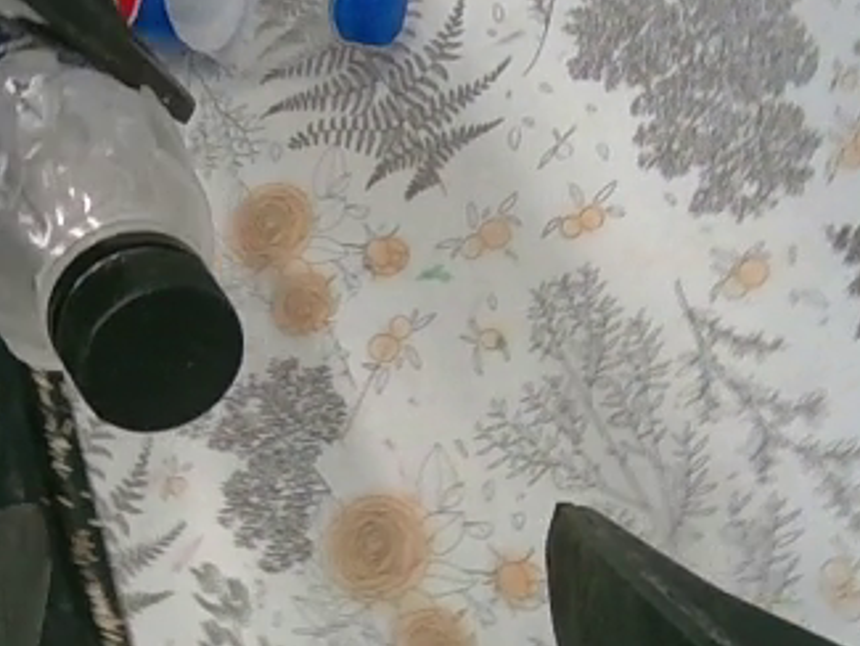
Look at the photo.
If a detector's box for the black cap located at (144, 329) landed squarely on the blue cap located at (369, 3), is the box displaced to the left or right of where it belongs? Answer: right
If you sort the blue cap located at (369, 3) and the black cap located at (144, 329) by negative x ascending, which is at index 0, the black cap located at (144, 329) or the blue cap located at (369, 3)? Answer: the blue cap
